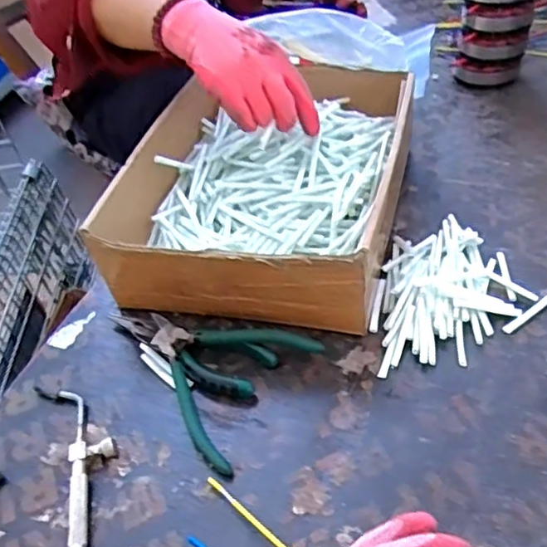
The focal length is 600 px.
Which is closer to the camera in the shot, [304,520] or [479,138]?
[304,520]

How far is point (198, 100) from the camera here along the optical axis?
2.216 ft

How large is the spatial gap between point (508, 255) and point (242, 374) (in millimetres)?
271

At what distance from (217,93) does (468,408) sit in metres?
0.359

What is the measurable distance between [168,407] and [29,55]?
91.3 centimetres

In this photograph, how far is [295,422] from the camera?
0.448 meters

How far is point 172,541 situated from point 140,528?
0.026 m

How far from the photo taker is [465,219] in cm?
59.4

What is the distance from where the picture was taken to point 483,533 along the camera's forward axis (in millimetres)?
367

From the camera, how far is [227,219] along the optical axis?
23.17 inches

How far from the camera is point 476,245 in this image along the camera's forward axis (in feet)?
1.824

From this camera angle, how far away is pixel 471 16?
73.9 cm

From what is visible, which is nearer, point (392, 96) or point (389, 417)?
point (389, 417)

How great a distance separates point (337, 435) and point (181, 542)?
0.130m

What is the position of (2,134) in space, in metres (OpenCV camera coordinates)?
(-0.502, -0.257, 1.201)

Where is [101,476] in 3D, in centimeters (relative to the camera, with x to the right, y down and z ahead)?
(-12.5, 14.9, 44.1)

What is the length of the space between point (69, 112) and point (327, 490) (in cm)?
94.9

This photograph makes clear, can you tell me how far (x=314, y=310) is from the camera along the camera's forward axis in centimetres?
48.4

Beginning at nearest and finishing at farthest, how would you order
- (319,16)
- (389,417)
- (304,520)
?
1. (304,520)
2. (389,417)
3. (319,16)

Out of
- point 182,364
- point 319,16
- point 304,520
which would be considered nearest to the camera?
point 304,520

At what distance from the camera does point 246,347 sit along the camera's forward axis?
50.8cm

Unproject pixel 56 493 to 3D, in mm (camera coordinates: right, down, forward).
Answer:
(-155, 159, 436)
